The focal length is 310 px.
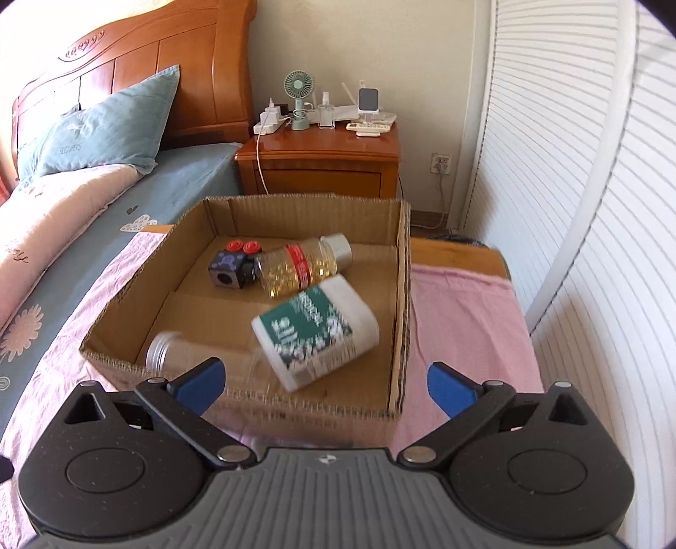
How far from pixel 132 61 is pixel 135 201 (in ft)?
2.338

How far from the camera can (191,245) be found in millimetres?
349

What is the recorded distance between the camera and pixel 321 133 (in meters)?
0.914

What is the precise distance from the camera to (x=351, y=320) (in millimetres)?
228

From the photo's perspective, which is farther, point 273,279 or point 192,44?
point 192,44

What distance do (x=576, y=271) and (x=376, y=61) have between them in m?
0.958

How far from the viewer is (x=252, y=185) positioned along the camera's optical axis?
900 mm

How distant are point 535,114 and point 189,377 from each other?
33.60 inches

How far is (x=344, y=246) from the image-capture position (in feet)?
1.013

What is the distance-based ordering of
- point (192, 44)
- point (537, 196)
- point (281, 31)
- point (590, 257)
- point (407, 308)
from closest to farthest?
point (407, 308), point (590, 257), point (537, 196), point (192, 44), point (281, 31)

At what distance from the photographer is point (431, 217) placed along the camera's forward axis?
52.23 inches

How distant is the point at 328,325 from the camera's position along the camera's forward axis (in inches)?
8.95

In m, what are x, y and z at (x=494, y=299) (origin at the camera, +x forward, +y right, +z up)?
(0.315, 0.183, -0.010)

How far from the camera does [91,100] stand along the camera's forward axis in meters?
0.887

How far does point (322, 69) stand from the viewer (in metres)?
0.938

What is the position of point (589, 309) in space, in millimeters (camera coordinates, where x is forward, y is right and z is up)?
(367, 406, -30)

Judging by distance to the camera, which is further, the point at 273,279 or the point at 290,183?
the point at 290,183

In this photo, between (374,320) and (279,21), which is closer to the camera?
(374,320)

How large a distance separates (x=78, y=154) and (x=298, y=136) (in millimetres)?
795

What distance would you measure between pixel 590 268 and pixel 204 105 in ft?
3.841

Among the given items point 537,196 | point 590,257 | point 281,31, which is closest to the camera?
point 590,257

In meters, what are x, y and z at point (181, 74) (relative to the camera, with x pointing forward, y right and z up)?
(0.830, -0.523, 0.762)
